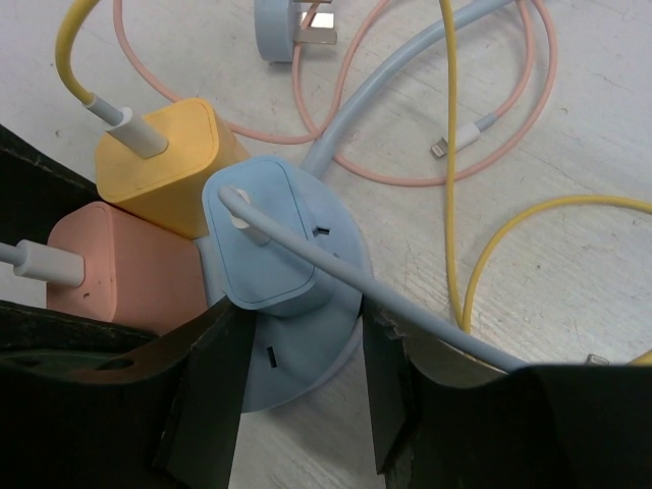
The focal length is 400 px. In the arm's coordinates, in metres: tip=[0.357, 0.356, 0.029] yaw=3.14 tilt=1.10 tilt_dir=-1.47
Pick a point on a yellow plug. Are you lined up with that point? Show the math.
Yellow plug: at (159, 187)
Going straight down, the gripper lands at: (309, 294)
Gap right in the picture ~ -0.035 m
Gap up in the picture ~ 0.027 m
Picture right, in the arm's axes = (cos(yaw), sin(yaw)) = (cos(3.14), sin(3.14)) = (-1.000, 0.002)
Picture up, in the arm's axes = (-sin(yaw), cos(yaw)) = (-0.002, -1.000)
Move = gap right * picture right + gap up * picture up = -0.035 * (-1.000, 0.002) + 0.027 * (-0.002, -1.000) = (0.035, -0.027) m
New position = tip + move = (0.357, 0.356) + (0.035, -0.027) = (0.392, 0.329) m
Distance to move = sqrt(0.035**2 + (-0.027)**2) = 0.044 m
Lined up (within 0.02 m)? 0.044 >= 0.02, so no
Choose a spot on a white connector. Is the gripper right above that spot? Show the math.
White connector: at (467, 134)
Going straight down, the gripper lands at: (309, 294)
Gap right in the picture ~ 0.063 m
Gap up in the picture ~ 0.066 m
Picture right, in the arm's axes = (cos(yaw), sin(yaw)) = (cos(3.14), sin(3.14)) = (-1.000, 0.002)
Picture up, in the arm's axes = (-sin(yaw), cos(yaw)) = (-0.002, -1.000)
Move = gap right * picture right + gap up * picture up = 0.063 * (-1.000, 0.002) + 0.066 * (-0.002, -1.000) = (-0.063, -0.066) m
New position = tip + move = (0.357, 0.356) + (-0.063, -0.066) = (0.294, 0.290) m
Distance to move = sqrt((-0.063)**2 + (-0.066)**2) = 0.091 m
Lined up (within 0.02 m)? 0.091 >= 0.02, so no
